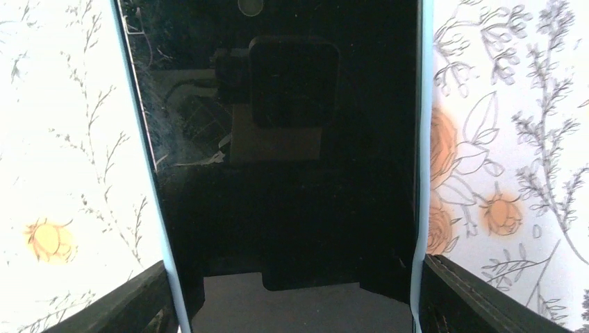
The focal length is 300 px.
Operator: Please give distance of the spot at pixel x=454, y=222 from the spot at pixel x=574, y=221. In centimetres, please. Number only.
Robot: 6.4
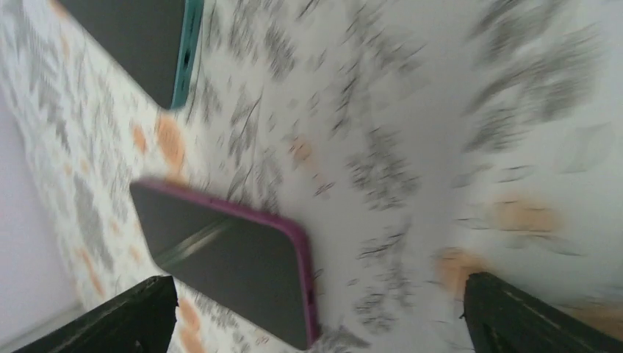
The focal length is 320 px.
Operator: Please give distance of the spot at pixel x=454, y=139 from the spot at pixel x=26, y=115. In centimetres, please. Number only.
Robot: 46.5
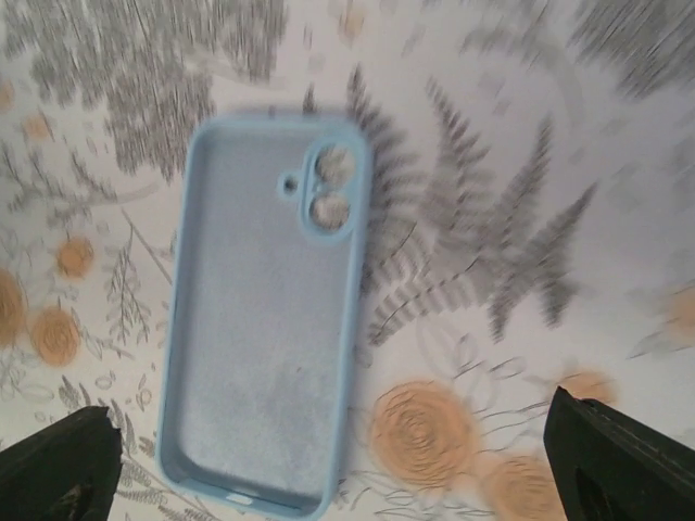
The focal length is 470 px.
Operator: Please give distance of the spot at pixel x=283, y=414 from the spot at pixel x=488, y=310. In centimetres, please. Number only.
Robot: 9.0
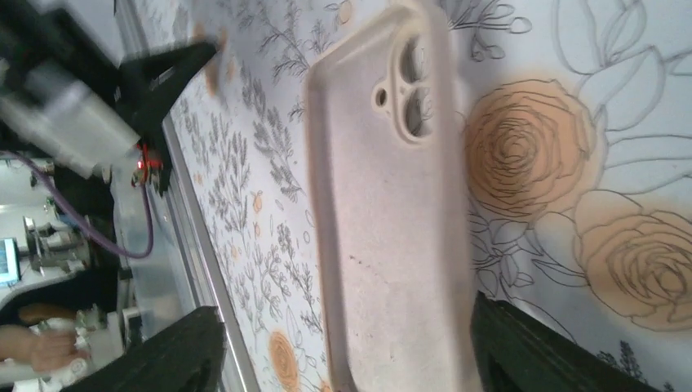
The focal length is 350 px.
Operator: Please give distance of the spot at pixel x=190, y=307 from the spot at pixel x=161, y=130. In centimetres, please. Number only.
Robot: 21.4
